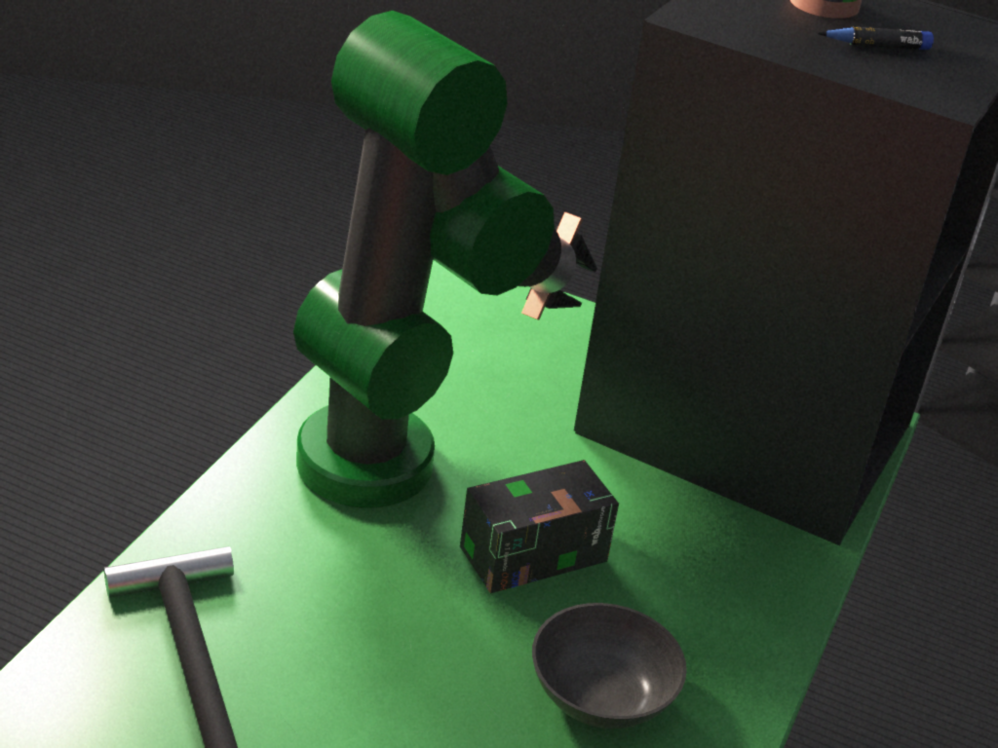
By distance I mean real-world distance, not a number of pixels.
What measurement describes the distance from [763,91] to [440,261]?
319mm

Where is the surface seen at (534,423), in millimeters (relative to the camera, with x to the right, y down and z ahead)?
(37, 52, 1627)

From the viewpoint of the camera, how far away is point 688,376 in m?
1.51

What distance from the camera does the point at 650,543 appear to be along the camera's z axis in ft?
4.90

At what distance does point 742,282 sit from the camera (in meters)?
1.43

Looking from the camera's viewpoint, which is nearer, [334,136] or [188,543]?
[188,543]

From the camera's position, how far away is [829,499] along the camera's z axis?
1500 mm

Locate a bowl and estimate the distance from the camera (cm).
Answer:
[608,664], 135.4 cm

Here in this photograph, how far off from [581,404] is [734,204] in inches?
11.91

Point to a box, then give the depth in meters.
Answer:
(538, 525), 1.389 meters

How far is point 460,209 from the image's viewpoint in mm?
1345

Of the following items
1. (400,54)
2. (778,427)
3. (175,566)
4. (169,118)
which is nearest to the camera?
(400,54)

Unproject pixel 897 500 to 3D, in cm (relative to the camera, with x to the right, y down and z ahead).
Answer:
(77.2, 24.5, 300.4)

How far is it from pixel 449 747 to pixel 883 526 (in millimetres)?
1837

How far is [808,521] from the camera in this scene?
152.5 centimetres

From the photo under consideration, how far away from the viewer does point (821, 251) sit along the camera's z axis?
1374 mm

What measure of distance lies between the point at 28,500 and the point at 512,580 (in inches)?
61.92

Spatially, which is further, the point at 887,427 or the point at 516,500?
the point at 887,427

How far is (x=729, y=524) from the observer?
1.53 metres
